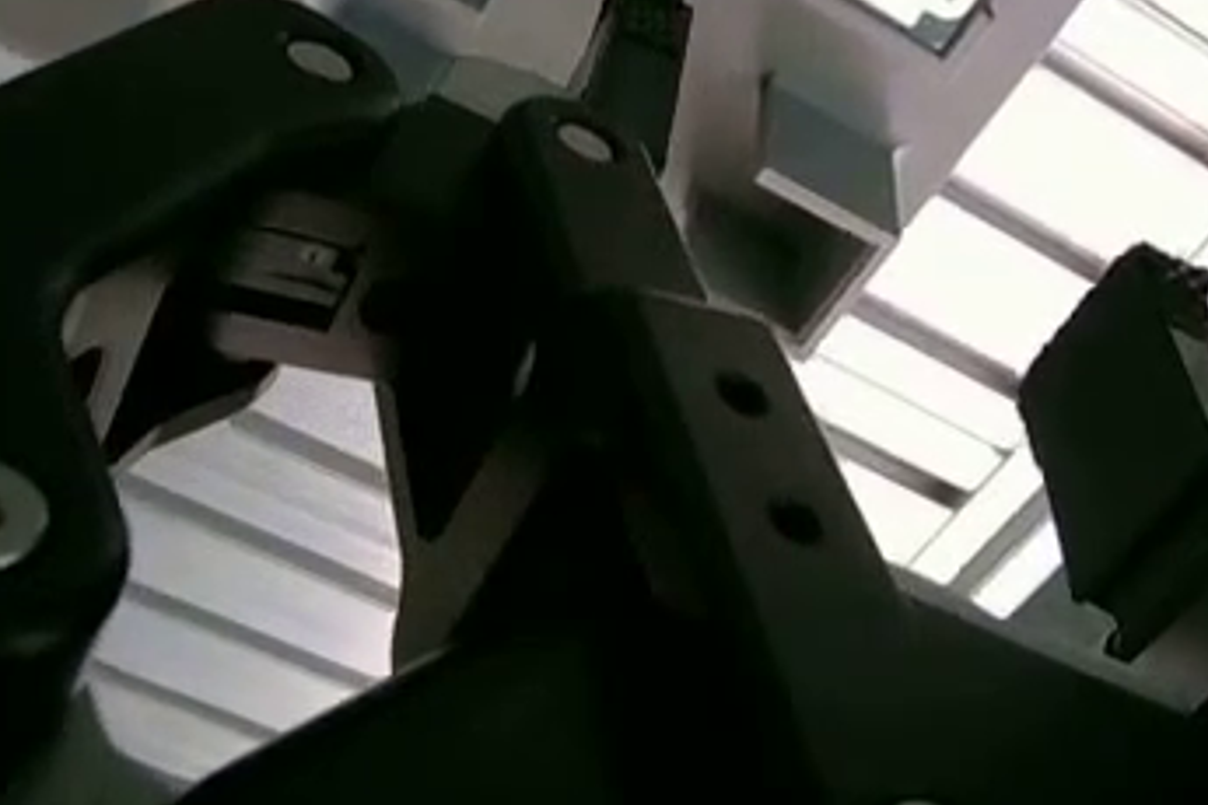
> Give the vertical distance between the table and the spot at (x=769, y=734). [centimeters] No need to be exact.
24
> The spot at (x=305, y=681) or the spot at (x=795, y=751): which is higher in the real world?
spot at (x=795, y=751)
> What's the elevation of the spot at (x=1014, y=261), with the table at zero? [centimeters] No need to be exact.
0
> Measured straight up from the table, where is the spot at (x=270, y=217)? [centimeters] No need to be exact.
20
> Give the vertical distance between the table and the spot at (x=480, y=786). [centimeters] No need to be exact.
24
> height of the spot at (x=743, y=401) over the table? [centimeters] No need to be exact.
21
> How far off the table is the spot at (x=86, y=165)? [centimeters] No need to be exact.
21
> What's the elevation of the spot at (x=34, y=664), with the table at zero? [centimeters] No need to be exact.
24
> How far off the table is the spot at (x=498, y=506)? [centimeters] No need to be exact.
21
